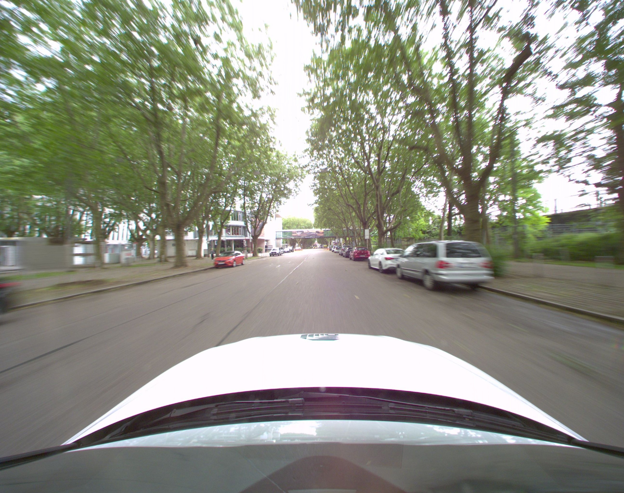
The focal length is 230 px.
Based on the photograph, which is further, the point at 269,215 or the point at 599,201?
the point at 269,215

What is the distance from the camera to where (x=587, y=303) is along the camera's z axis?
552 centimetres

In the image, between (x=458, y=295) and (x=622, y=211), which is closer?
(x=458, y=295)

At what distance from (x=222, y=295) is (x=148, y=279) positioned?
26.8 ft

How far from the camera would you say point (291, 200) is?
43775mm

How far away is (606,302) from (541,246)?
16248 mm

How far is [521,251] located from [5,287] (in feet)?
84.2

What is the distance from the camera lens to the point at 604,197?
14131mm

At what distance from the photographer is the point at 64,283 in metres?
10.7

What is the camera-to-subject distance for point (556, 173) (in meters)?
17.9

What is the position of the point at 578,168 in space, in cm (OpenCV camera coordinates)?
(1925, -557, 1717)

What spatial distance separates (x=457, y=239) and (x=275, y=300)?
691cm

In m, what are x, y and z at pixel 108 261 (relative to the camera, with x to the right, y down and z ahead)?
(-24.03, 1.90, 27.04)

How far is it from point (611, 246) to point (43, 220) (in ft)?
201

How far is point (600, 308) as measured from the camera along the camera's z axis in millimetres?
5072

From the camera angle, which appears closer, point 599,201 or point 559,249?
point 559,249

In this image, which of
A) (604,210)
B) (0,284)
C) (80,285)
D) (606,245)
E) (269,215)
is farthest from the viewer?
(269,215)

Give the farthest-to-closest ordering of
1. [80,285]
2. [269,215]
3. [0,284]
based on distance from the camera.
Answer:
[269,215] > [80,285] > [0,284]

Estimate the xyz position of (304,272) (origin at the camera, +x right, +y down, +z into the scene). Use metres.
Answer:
(-0.73, 1.60, 13.81)

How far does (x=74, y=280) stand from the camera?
42.3 feet

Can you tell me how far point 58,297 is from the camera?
8.35m

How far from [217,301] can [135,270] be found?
15.8 metres

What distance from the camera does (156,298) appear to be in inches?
300
